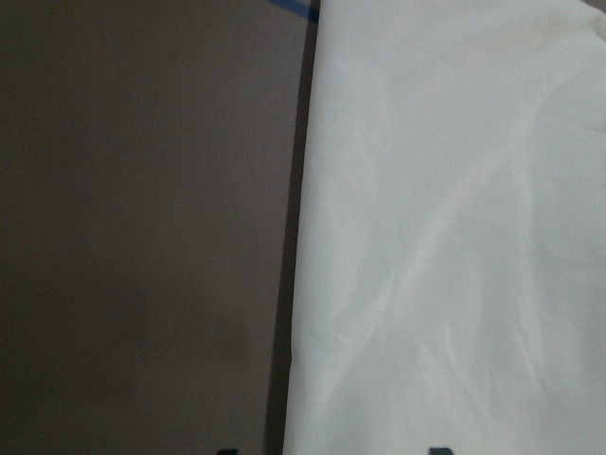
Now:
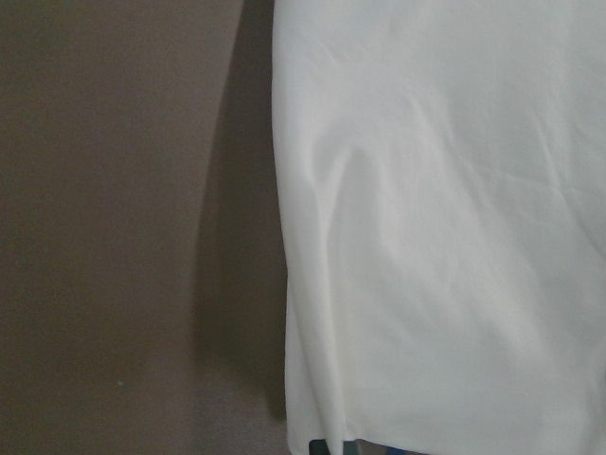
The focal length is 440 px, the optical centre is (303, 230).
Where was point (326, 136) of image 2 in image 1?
[355, 395]
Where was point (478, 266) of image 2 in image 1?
out of view
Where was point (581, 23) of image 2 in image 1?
[541, 227]
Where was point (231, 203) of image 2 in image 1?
out of view
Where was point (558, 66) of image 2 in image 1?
[526, 271]
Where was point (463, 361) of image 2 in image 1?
out of view
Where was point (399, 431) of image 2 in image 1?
out of view
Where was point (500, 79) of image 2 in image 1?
[483, 296]
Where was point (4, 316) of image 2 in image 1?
out of view
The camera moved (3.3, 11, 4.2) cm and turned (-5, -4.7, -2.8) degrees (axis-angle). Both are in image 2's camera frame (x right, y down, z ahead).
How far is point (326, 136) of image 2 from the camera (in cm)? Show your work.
Same point in image 1: (355, 395)
Lens distortion: small
With the camera's turn undone = (355, 395) rotated by (5, 4.7, 2.8) degrees = (383, 357)
Disparity in y = 357 - 136 = 221 px
Pixels from centre = 357 - 230 = 127 px
Depth = (focal length * move down - pixels from centre * move ahead) / disparity = (440 * 11 - 127 * 4.2) / 221 = (4840 - 533.4) / 221 = 4306.6 / 221 = 19.5 cm
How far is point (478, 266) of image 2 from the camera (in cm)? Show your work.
Same point in image 1: out of view, so can't triangulate
Estimated depth ~ 22.7 cm
